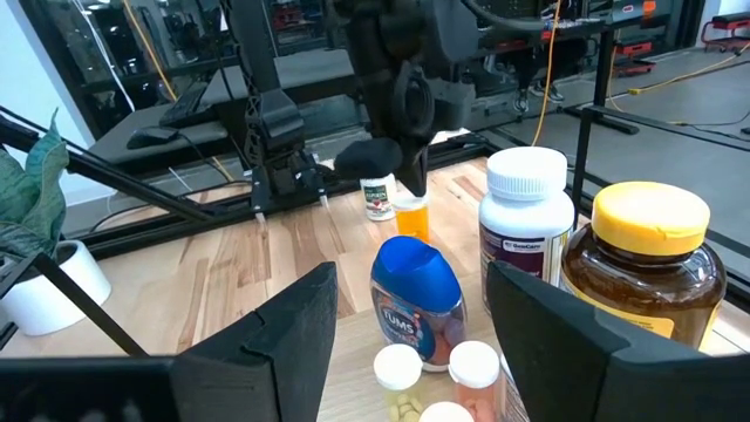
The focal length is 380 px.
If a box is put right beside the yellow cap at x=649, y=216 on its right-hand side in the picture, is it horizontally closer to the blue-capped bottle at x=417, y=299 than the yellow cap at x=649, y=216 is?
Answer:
No
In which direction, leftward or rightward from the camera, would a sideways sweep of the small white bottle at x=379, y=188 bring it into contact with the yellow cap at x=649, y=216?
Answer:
Rightward
